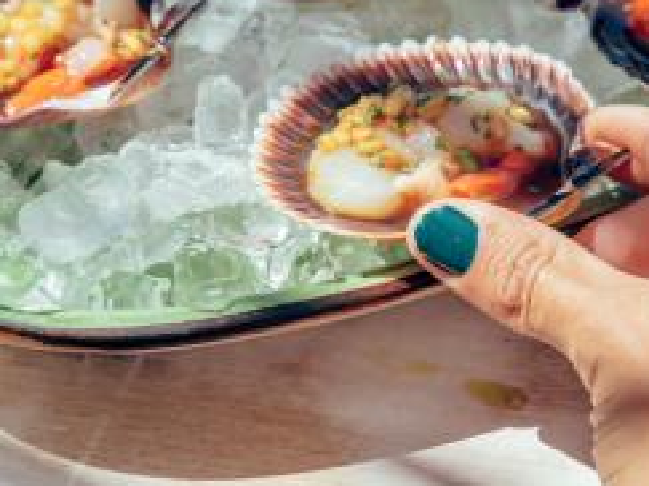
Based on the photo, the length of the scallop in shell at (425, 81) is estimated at 0.079 metres.
